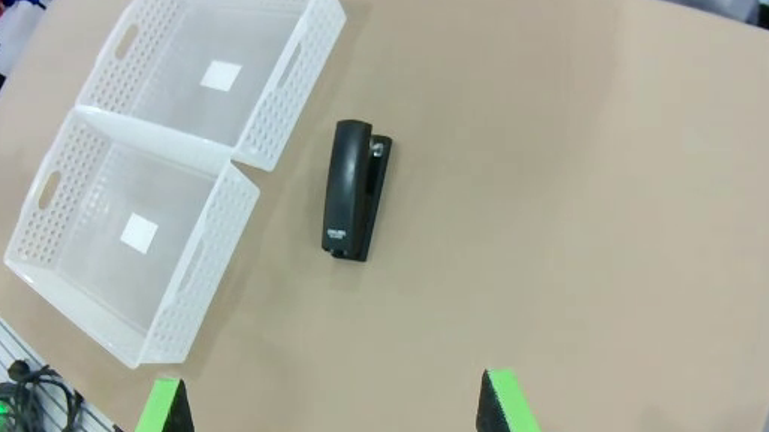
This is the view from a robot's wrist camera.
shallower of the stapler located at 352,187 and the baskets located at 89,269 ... the stapler
